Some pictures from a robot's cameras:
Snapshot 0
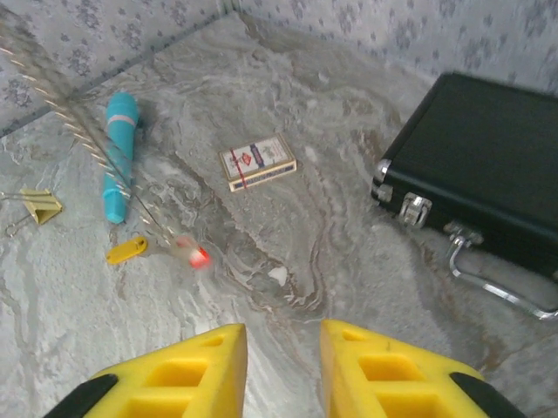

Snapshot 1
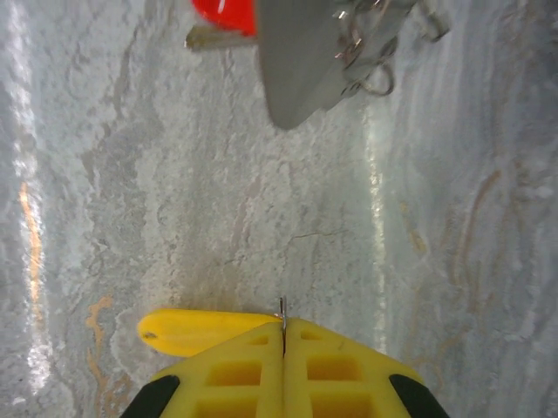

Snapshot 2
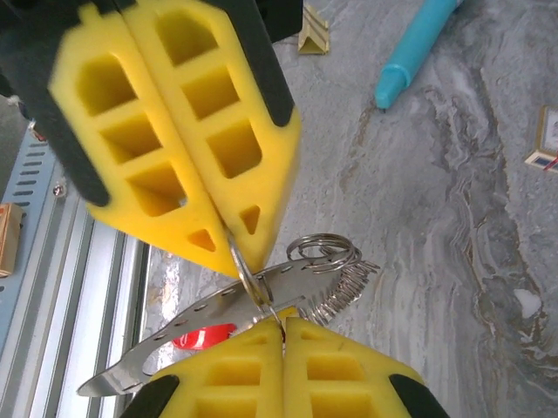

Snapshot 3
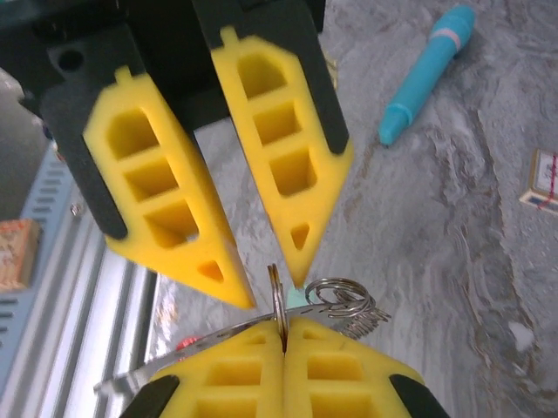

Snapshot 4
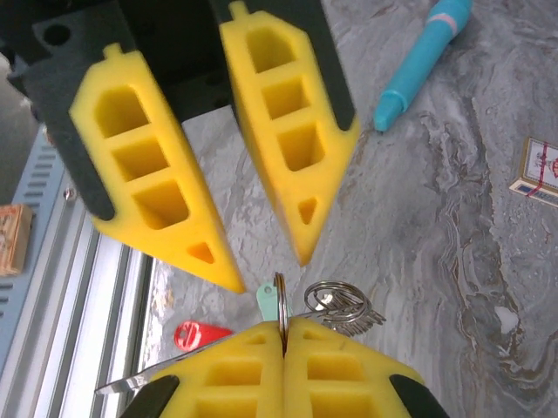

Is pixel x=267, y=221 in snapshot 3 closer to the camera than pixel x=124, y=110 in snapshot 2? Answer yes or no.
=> No.
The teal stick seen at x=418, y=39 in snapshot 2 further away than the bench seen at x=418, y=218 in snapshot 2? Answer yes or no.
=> Yes.
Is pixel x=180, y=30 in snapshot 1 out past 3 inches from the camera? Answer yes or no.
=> Yes.
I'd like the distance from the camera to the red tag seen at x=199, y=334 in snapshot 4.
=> 10 inches.
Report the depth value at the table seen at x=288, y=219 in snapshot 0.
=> 15 inches.
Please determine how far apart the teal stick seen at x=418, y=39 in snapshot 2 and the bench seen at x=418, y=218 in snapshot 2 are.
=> 8 inches.
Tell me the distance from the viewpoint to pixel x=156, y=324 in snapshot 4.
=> 11 inches.
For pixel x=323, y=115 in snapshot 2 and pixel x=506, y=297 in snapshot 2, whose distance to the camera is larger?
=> Pixel x=323, y=115 in snapshot 2.
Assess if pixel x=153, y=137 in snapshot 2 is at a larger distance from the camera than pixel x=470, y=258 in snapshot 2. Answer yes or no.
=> No.
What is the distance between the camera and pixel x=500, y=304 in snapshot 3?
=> 11 inches.
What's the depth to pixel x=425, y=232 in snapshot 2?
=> 11 inches.
